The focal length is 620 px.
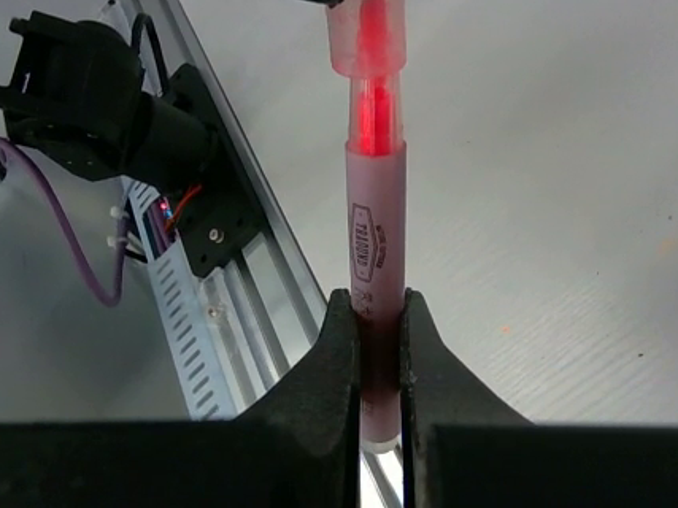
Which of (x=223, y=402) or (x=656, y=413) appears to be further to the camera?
(x=223, y=402)

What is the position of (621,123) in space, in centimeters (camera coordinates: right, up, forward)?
(14.0, 6.5, 29.4)

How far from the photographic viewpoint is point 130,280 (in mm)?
519

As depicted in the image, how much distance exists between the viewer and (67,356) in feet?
1.79

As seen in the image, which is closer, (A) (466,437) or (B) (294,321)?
(A) (466,437)

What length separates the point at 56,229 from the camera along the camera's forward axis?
0.62m

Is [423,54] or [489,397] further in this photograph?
[423,54]

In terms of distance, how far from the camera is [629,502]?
32 millimetres

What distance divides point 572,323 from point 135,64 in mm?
316

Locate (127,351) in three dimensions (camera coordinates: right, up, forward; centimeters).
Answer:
(-16.1, -7.4, 49.6)

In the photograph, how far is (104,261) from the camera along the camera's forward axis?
55.2 cm

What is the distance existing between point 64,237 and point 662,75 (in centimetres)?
52.8

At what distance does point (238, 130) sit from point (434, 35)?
0.563 ft

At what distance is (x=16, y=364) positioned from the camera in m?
0.59

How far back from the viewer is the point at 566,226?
0.30m

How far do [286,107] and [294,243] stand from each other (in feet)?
0.36

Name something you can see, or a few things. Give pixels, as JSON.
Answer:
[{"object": "clear stubby plastic cap", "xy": [367, 16]}]

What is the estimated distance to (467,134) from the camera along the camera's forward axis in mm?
350
